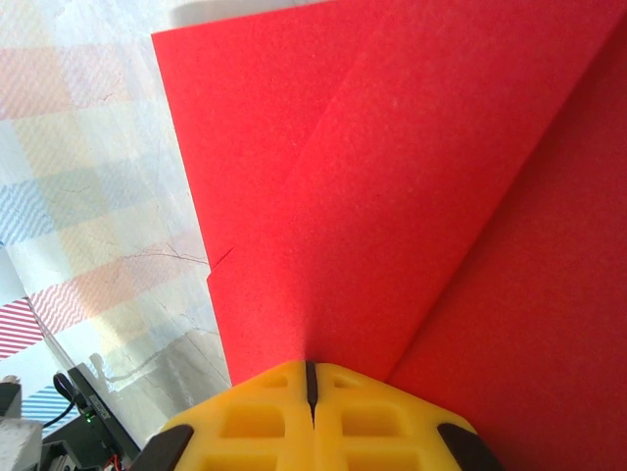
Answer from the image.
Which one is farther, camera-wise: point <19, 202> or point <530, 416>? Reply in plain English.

Of the pair point <19, 202> and point <530, 416>, the one farther out is point <19, 202>.

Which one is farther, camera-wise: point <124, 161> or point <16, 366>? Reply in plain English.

Of the pair point <124, 161> and point <16, 366>, the one farther out is point <16, 366>.

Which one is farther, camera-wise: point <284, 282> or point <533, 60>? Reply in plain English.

Of the pair point <284, 282> and point <533, 60>, the one farther out is point <284, 282>.

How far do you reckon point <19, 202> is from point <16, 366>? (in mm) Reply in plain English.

distance from point <19, 202> to point <16, 366> is roughly 433 mm

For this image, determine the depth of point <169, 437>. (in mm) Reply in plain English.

Point <169, 437> appears at a camera distance of 60 mm.

